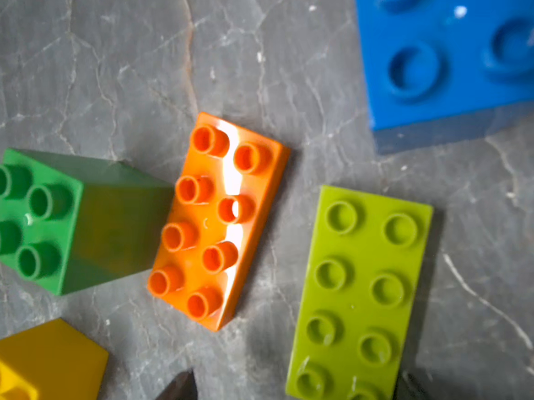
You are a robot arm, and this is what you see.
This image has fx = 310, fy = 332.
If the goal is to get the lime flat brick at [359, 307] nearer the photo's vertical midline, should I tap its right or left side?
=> right
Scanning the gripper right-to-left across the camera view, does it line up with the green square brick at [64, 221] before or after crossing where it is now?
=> after
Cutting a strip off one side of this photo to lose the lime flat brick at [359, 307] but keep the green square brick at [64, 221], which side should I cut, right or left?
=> right
